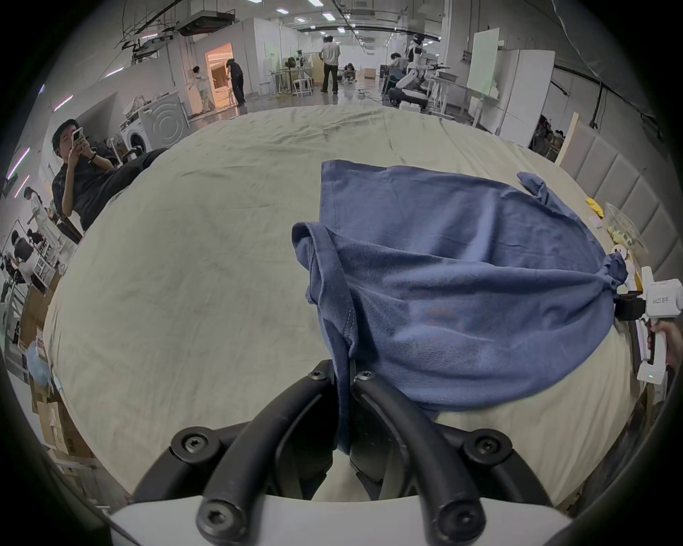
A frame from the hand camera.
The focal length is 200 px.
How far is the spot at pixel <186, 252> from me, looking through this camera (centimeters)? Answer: 20.4
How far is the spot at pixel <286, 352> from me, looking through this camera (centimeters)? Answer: 14.8
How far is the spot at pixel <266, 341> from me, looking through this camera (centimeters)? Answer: 15.2
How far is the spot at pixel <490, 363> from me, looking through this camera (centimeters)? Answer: 12.2
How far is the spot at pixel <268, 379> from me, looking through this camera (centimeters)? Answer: 13.5
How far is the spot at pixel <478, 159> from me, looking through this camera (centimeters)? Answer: 38.0
